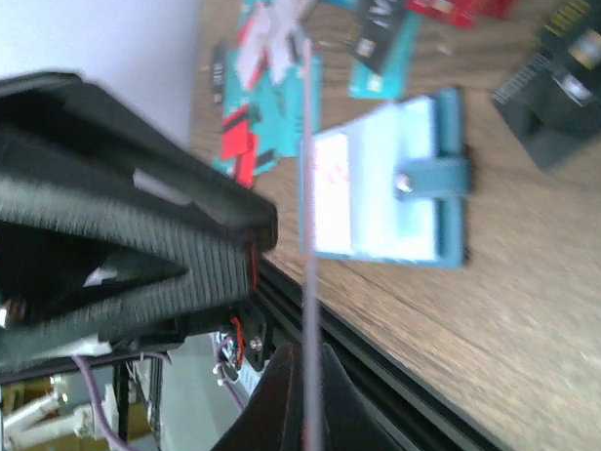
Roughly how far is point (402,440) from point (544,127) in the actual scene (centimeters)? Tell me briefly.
About 21.2 cm.

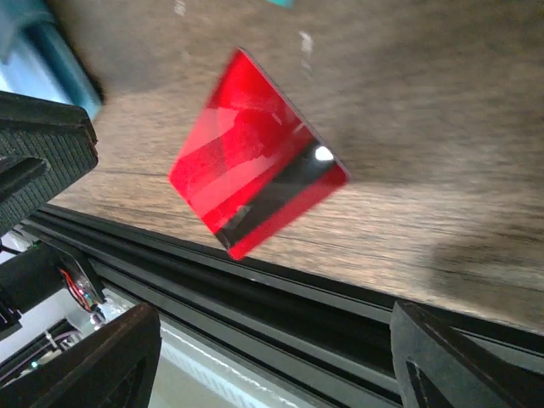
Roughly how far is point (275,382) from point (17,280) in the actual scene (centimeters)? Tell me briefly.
About 32.2 cm.

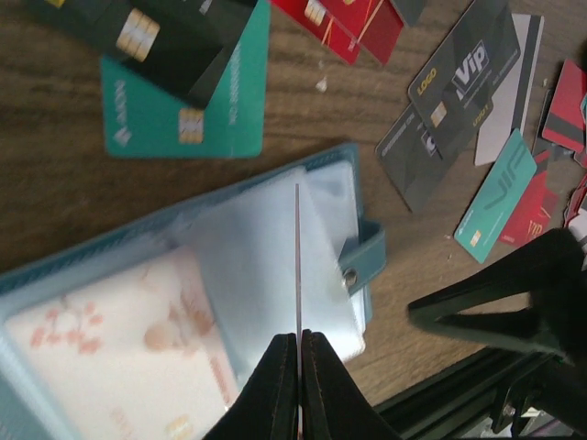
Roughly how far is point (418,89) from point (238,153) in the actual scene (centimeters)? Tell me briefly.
About 10.1 cm.

